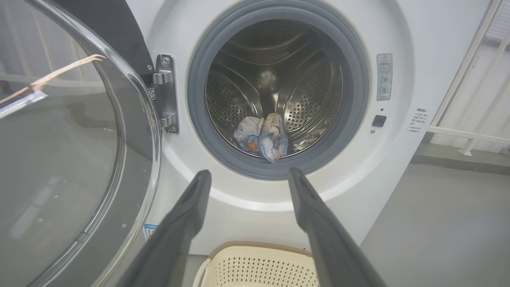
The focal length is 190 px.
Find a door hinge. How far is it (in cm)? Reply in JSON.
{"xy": [165, 93], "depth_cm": 32.8}
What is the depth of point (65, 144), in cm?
18.6
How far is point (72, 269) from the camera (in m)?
0.198
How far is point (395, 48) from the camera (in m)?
0.307
